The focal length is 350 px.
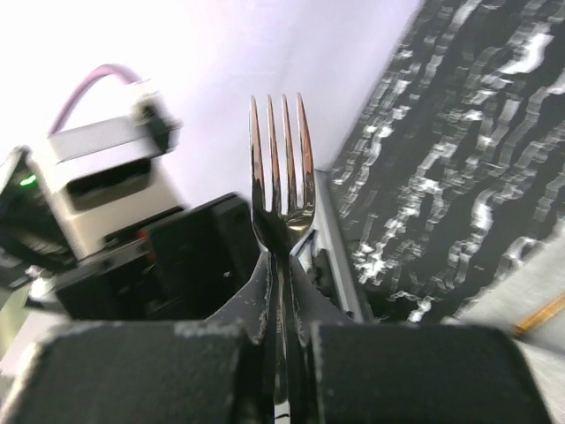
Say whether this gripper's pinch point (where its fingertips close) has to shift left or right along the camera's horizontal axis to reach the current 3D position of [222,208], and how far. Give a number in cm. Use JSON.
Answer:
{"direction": "left", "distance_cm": 3.4}

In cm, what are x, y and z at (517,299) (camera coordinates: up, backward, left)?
(-5.5, -22.7, -15.4)

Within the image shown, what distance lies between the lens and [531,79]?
0.911 feet

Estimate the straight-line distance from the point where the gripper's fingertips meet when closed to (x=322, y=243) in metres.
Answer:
0.419

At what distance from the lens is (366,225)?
0.463 m

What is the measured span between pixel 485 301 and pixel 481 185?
0.106 m

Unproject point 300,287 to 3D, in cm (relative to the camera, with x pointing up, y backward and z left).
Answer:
(-2.1, -10.2, -0.4)

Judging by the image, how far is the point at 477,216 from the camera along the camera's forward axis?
0.972 ft

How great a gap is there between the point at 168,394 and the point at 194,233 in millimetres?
171

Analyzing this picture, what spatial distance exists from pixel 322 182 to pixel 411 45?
0.879 feet

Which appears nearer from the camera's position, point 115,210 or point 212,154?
point 115,210

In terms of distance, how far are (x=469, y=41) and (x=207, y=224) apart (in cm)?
34.3

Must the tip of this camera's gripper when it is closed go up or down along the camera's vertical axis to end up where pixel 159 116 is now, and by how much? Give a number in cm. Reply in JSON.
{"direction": "up", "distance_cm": 6.6}

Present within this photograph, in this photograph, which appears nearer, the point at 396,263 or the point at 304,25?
the point at 396,263

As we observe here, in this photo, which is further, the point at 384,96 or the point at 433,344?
the point at 384,96

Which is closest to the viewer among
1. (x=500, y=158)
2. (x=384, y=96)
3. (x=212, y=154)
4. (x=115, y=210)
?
(x=115, y=210)

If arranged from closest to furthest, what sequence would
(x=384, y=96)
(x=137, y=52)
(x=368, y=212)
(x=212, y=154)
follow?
(x=368, y=212) < (x=384, y=96) < (x=137, y=52) < (x=212, y=154)

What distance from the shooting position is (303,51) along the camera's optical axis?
552mm

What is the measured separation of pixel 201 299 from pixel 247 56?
46.1 centimetres

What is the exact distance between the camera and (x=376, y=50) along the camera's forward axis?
0.555m

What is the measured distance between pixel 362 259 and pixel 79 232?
35.0cm

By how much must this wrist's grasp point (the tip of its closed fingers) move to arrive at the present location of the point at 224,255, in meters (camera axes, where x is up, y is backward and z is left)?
(-0.004, -0.057, 0.035)

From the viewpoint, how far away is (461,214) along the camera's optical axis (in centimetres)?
31.4

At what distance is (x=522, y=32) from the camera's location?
0.299m

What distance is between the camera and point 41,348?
0.033 metres

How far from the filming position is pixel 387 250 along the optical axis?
1.334ft

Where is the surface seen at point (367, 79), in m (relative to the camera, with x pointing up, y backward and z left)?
(0.226, -0.574, -0.136)
